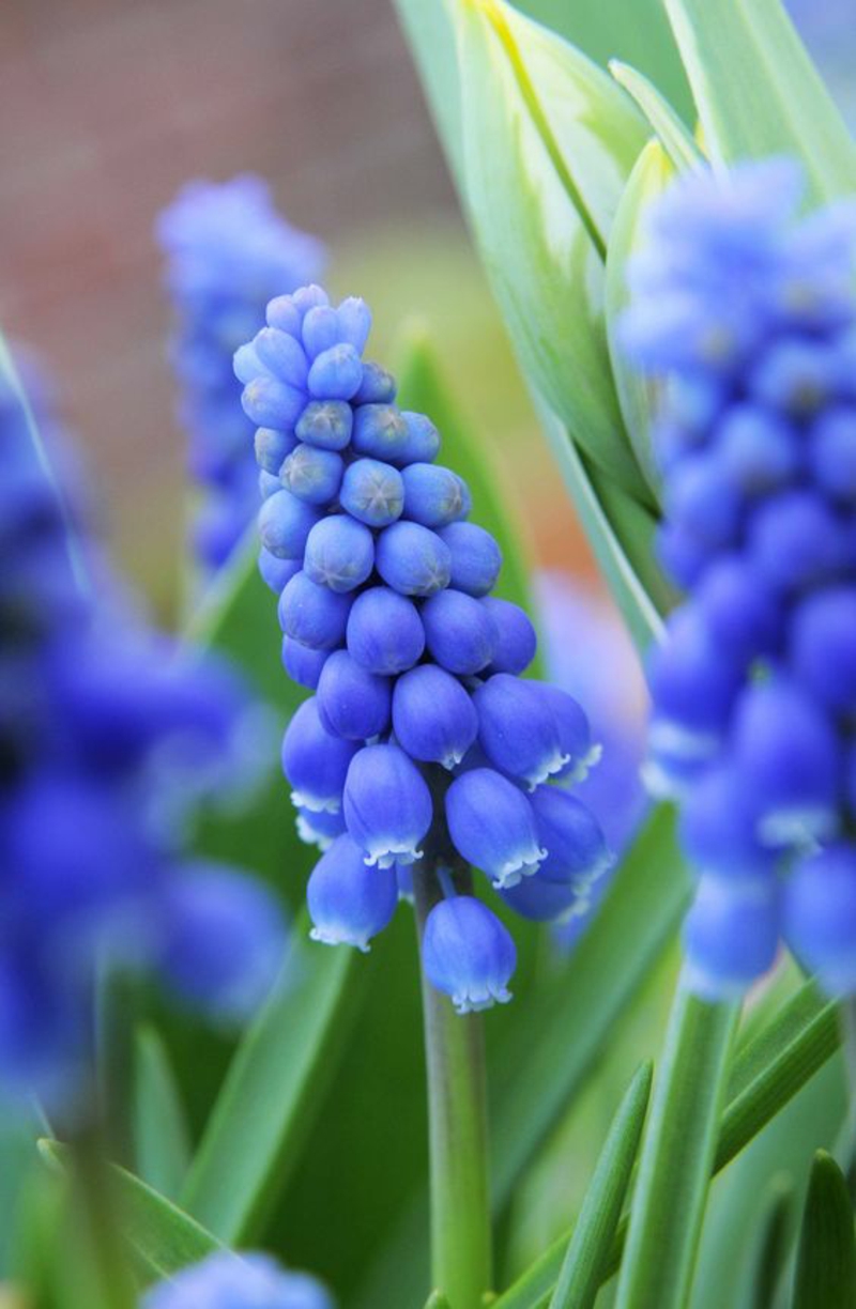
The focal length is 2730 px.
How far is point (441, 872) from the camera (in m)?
0.174
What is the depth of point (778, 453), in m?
0.131
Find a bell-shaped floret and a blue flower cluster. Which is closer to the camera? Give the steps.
Bell-shaped floret: pixel (786, 761), depth ~ 13.0 cm
Blue flower cluster: pixel (403, 664), depth ~ 16.5 cm
Depths: 13.0 < 16.5
Closer to the camera: bell-shaped floret
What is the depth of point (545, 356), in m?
0.186
